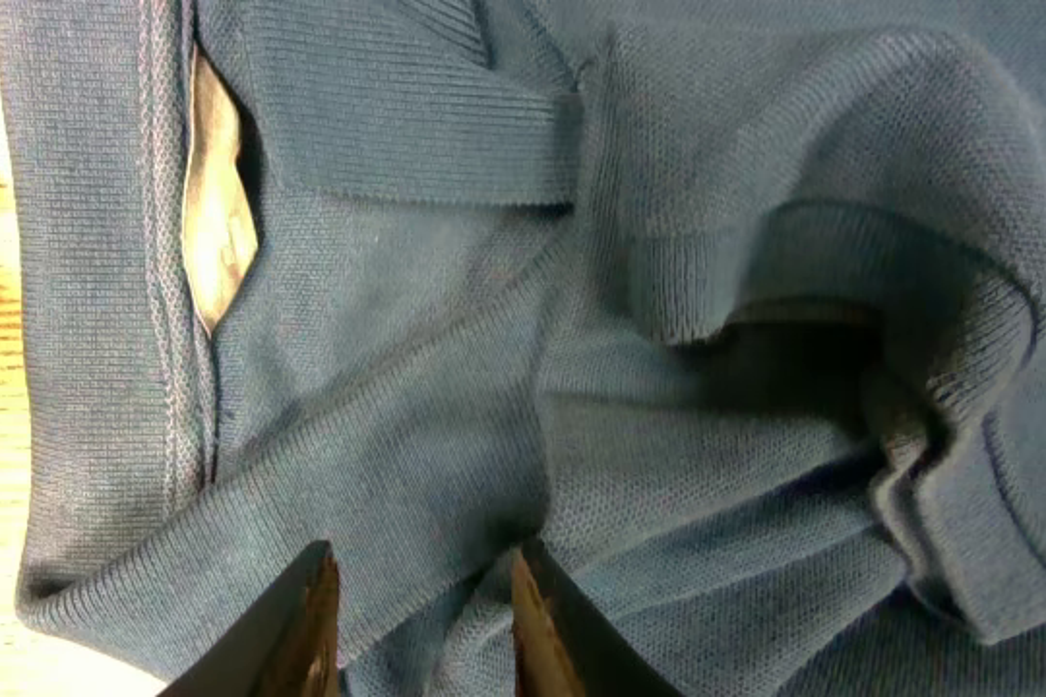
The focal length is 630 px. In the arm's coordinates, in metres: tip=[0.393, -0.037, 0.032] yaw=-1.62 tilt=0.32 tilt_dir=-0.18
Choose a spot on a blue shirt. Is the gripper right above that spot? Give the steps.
Blue shirt: pixel (390, 388)
Where the gripper would land: (420, 492)
Offset right in the picture ≈ -0.006 m
Offset up in the picture ≈ 0.021 m
Picture right, in the arm's axes = (cos(yaw), sin(yaw)) = (cos(-1.62), sin(-1.62)) = (-0.049, -0.999)
Picture up, in the arm's axes = (-sin(yaw), cos(yaw)) = (0.999, -0.049)
Move = offset right · picture right + offset up · picture up = -0.006 · (-0.049, -0.999) + 0.021 · (0.999, -0.049) = (0.021, 0.005) m
Goal = tip + move = (0.393, -0.037) + (0.021, 0.005) = (0.414, -0.032) m
Length of the move = √(0.021² + 0.005²) = 0.022 m
Lined up (within 0.02 m)? 0.022 ≥ 0.02, so no
